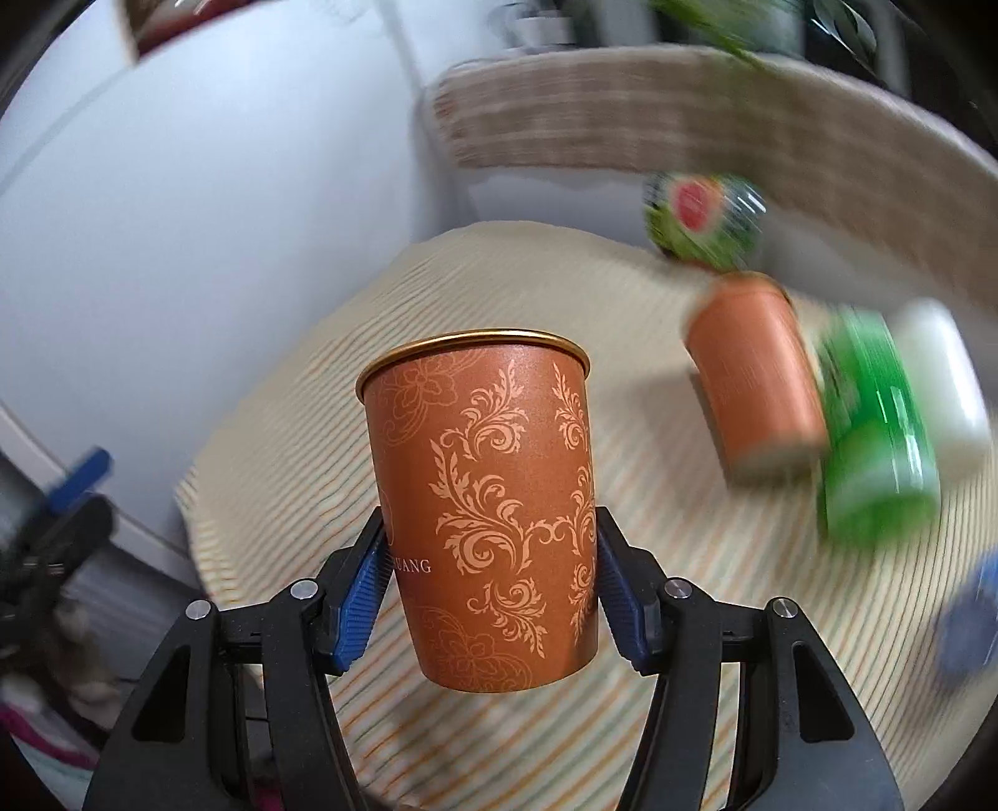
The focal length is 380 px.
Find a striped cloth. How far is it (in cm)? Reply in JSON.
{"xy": [279, 488], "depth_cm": 23.4}
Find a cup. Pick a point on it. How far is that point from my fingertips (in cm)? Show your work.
Where the fingertips would meet: at (494, 519), depth ≈ 12.9 cm
Cup: at (476, 420), depth ≈ 8.0 cm
Ahead = object depth - fingertip depth = 8.0 - 12.9 = -4.9 cm
Right of the fingertips ≈ -0.4 cm
Down from the fingertips ≈ -3.5 cm
Straight-line distance = sqrt(ahead^2 + right^2 + down^2) = sqrt((-4.9)^2 + (-0.4)^2 + (-3.5)^2) = 6.0 cm
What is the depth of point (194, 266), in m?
0.284
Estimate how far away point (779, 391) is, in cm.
12.9
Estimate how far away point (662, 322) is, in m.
0.245
